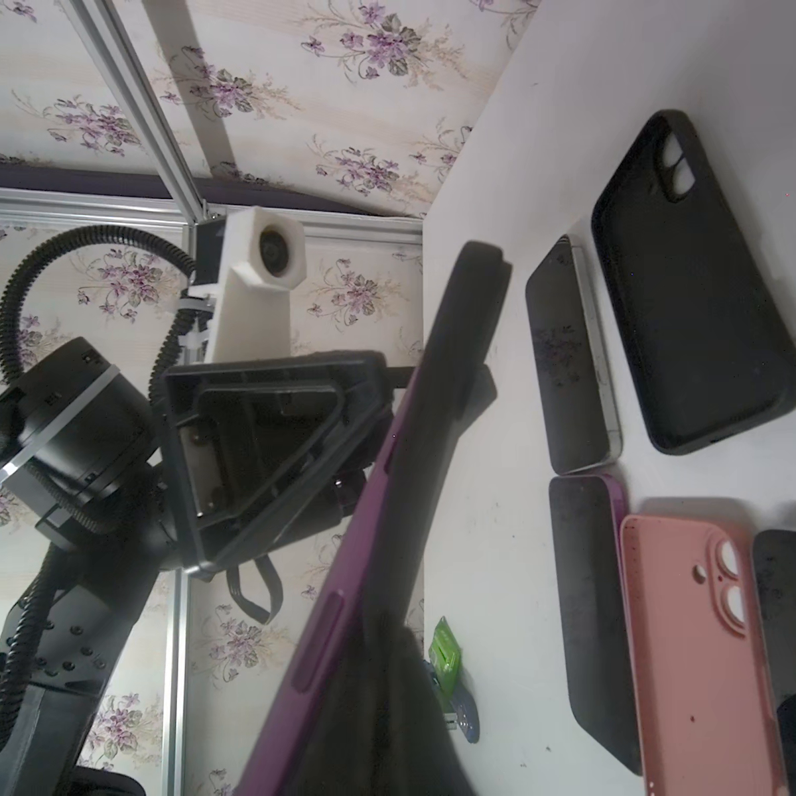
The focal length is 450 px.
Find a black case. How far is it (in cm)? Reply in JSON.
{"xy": [715, 363], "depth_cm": 19.6}
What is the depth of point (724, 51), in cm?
20.0
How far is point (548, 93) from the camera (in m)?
0.354
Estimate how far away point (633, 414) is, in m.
0.253
